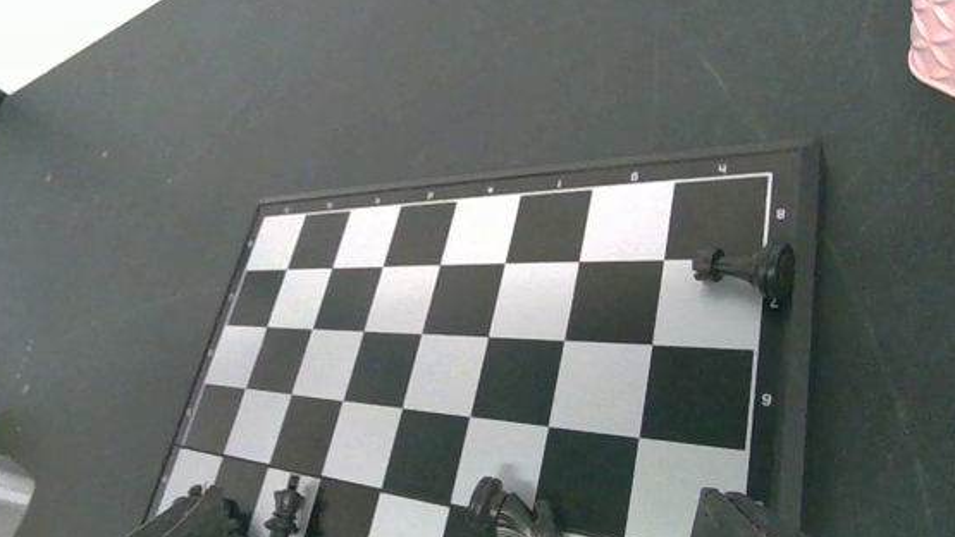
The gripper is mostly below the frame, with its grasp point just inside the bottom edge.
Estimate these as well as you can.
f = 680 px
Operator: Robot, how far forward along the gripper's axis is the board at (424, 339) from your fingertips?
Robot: 168 mm.
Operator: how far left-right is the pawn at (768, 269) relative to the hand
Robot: Right 92 mm.
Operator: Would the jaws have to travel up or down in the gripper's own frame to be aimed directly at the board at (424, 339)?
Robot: Down.
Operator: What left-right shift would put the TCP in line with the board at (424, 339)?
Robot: Left 13 mm.
